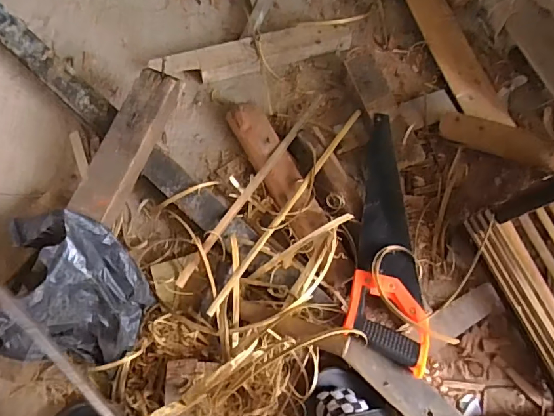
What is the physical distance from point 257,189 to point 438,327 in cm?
37.1

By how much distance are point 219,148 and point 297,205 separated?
0.629 feet

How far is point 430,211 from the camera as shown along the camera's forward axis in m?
0.81

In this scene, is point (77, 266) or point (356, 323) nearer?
point (77, 266)

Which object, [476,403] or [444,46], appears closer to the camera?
[476,403]

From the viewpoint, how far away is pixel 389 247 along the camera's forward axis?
2.332 feet

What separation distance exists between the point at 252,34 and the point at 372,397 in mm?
700

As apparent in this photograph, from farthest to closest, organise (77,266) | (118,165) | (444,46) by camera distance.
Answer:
(444,46), (118,165), (77,266)

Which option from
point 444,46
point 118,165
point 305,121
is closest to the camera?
point 118,165

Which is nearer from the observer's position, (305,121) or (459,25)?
(305,121)

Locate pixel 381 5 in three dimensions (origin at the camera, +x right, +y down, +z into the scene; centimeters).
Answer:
(22.6, -44.1, 99.6)

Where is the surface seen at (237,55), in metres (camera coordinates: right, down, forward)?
(-0.077, -0.295, 0.871)

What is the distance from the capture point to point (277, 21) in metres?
0.96

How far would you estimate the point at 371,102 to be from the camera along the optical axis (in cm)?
84.8

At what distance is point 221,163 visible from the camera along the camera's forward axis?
817 mm

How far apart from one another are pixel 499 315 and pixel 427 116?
0.37 m

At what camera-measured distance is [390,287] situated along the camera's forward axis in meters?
0.68

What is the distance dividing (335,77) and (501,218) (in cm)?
42.3

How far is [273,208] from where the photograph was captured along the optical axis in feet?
2.50

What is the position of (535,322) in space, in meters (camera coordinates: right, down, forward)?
(0.377, 0.168, 0.680)

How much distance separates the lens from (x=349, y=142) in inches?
33.38

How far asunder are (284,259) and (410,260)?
0.20 metres

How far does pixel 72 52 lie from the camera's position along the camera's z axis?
89.1cm
